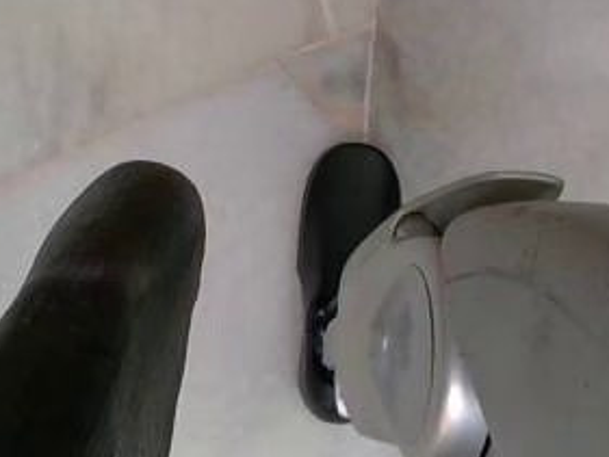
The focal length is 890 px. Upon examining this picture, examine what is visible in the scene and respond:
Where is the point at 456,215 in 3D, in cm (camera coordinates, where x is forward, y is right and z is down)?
(32.0, 5.5, -0.5)

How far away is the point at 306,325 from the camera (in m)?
0.632

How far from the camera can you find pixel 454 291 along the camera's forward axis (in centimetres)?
26.6

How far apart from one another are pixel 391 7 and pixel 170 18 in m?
0.157

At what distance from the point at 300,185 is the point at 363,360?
0.890 ft

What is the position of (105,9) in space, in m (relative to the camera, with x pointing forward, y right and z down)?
(0.627, -0.139, -0.153)

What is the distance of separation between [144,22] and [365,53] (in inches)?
6.19

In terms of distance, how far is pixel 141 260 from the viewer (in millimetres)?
82

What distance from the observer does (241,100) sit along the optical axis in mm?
631

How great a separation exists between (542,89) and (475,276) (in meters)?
0.431

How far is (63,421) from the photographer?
0.205ft

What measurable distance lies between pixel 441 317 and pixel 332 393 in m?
0.342

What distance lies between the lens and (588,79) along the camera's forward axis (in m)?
0.638

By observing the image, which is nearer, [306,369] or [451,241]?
[451,241]

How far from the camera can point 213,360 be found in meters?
0.640

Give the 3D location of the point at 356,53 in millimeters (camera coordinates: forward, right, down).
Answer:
(631, 37, -125)

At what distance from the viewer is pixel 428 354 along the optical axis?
11.59 inches

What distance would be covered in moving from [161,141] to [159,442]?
1.815 feet

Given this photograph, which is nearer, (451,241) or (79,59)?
(451,241)

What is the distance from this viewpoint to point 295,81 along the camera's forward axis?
631 mm
